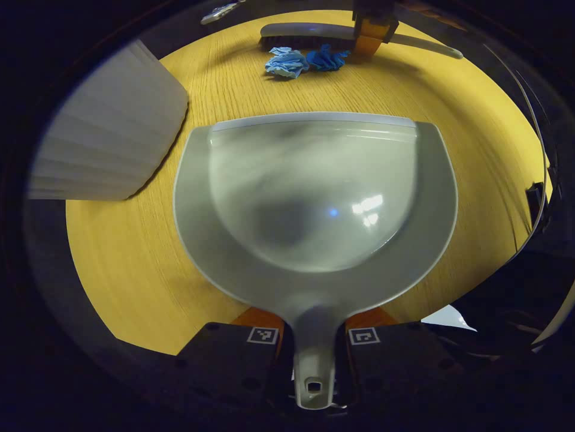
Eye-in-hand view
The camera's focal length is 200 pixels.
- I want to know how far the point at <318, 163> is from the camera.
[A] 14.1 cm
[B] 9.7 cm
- A
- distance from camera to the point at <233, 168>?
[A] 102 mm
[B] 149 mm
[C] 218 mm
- B
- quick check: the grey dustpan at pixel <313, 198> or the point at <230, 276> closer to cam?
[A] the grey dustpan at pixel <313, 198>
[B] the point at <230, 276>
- B
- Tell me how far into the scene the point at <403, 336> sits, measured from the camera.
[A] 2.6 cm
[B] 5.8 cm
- B
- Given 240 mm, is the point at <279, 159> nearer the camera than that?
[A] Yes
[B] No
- A
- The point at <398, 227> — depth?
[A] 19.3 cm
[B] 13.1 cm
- B
